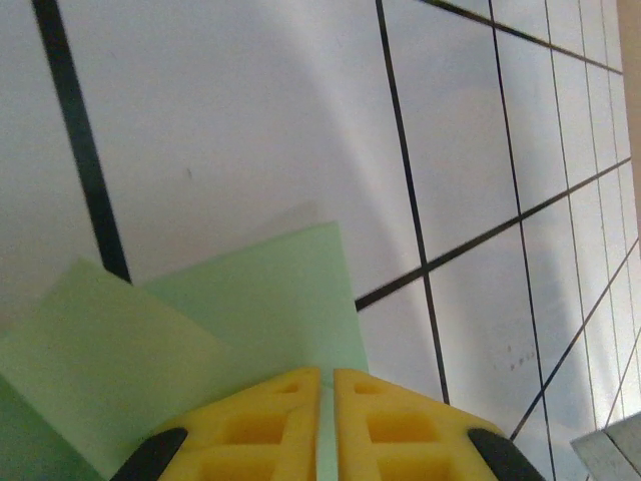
measured depth of point (x=202, y=43) (cm) ... 8.6
the paper plane @ (x=250, y=301) depth from viewpoint (cm) ... 8.8
point (x=133, y=64) range from camera (cm) ... 7.5
nearer the camera, point (x=574, y=103) or point (x=45, y=435) ... point (x=45, y=435)
point-to-point distance point (x=574, y=103)–the paper plane @ (x=250, y=301) (cm) ... 32.7
depth reading for point (x=341, y=420) (cm) ... 6.8
